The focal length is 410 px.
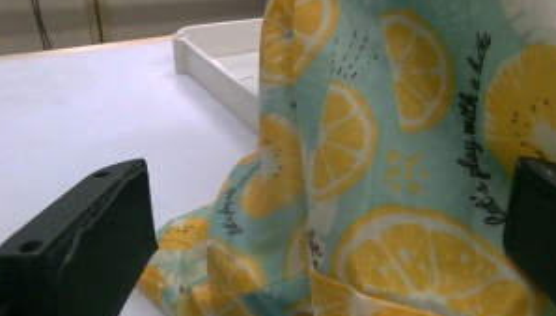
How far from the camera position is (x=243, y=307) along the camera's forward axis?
14.9 cm

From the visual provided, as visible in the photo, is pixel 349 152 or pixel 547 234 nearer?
pixel 547 234

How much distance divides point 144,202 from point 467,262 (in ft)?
0.26

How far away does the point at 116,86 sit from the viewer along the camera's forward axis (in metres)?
0.38

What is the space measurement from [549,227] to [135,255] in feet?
0.27

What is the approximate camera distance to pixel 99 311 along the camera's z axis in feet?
0.24

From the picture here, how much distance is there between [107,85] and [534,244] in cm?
37.5

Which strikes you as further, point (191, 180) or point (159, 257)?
point (191, 180)

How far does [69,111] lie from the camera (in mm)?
336

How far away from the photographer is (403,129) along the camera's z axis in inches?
4.43

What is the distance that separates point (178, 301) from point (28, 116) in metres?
0.23

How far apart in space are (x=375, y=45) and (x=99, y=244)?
9.1 cm

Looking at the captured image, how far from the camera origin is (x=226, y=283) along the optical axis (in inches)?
5.96

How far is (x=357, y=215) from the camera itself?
0.354 ft

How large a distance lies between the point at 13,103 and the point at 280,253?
30.6 cm

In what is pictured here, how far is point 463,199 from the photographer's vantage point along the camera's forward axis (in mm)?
108

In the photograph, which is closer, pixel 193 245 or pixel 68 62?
pixel 193 245

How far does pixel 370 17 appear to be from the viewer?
0.401 ft

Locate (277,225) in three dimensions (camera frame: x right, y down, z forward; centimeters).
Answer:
(0.0, 2.4, 14.3)

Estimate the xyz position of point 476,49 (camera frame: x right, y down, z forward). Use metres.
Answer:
(0.052, -0.028, 0.104)

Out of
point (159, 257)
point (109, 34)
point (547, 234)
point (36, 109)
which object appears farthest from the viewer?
point (109, 34)

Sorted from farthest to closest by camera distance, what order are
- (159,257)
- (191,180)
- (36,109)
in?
1. (36,109)
2. (191,180)
3. (159,257)

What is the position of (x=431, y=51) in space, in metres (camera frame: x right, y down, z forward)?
(0.044, -0.030, 0.114)
